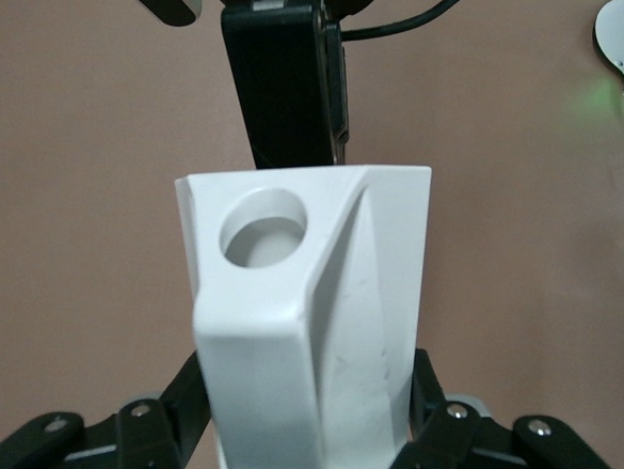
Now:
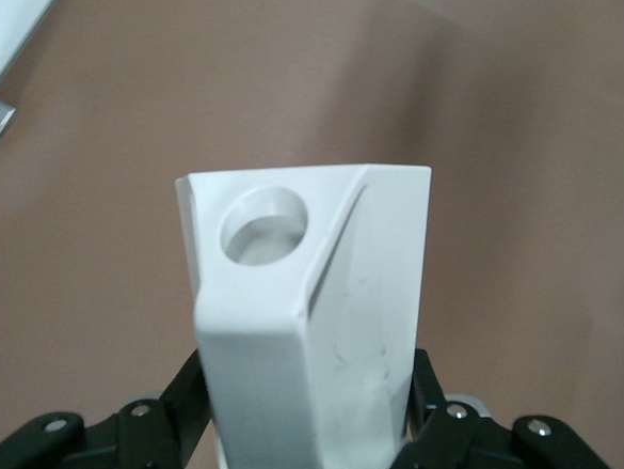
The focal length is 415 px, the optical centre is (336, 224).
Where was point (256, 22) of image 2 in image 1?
[126, 86]
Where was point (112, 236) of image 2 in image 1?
[29, 348]
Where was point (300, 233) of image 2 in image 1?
moved
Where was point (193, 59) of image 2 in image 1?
[70, 142]
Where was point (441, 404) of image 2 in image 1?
on the gripper
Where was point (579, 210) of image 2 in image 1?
[503, 184]
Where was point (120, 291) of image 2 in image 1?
[50, 402]
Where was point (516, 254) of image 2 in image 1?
[449, 247]
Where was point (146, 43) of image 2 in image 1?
[16, 139]
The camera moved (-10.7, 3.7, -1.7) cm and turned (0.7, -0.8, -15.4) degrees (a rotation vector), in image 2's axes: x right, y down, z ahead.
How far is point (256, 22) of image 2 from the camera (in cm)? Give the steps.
In image 1: (126, 86)
Lens distortion: small
With the camera's turn undone = (126, 86) rotated by (-0.7, 0.8, 15.4) degrees = (177, 43)
Parallax in x = 177 - 256 = -79 px
Pixels from centre = 177 - 336 = -159 px
Depth = (focal length * move right - pixels from centre * move ahead) / parallax = (415 * (-10.7) - (-159) * (-1.7)) / (-79) = (-4440.5 - 270.3) / (-79) = -4710.8 / (-79) = 59.6 cm
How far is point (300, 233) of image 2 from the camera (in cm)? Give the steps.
In image 1: it moved, so can't triangulate
Depth: about 11.2 cm
